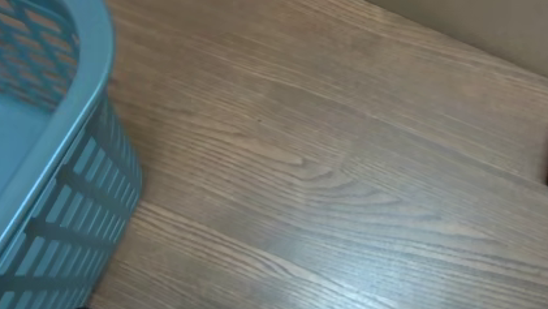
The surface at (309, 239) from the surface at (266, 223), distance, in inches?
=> ~2.1 inches
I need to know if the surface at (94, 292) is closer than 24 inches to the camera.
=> Yep
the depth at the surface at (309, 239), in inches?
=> Looks like 19.2 inches.
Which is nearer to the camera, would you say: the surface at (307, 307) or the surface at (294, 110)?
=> That would be the surface at (307, 307).
